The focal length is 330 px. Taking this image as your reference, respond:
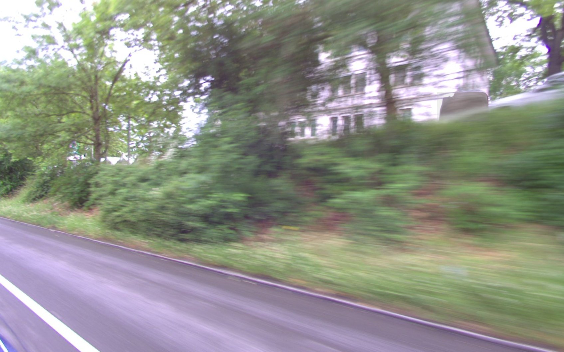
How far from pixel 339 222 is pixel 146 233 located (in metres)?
5.59

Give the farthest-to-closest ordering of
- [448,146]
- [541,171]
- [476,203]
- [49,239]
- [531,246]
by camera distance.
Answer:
1. [49,239]
2. [448,146]
3. [476,203]
4. [541,171]
5. [531,246]

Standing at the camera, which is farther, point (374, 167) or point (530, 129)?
point (530, 129)

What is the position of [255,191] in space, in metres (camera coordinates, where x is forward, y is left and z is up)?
(9.65, 0.80, -0.45)

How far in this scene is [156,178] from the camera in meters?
10.4

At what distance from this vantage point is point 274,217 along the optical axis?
8724mm

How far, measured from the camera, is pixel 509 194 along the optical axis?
600 centimetres

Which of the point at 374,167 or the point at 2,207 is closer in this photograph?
the point at 374,167

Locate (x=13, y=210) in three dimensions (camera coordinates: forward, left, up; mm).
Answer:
(20267, 17061, -2132)

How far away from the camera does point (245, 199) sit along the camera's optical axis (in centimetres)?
786

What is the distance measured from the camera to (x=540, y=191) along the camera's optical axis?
6.07 meters

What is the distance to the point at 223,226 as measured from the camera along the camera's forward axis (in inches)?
315

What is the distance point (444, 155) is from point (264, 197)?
484 centimetres

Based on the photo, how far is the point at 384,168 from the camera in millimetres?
6905

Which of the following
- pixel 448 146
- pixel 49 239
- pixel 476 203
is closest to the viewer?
pixel 476 203

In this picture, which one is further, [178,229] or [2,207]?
[2,207]

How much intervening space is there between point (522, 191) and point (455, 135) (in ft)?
12.2

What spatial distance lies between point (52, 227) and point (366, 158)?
45.7 feet

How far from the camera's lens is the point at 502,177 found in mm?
7358

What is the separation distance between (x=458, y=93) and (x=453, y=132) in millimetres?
2905

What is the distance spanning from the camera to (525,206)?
561cm

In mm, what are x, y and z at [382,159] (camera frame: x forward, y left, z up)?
(6739, -2000, 320)

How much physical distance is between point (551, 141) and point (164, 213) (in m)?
8.62
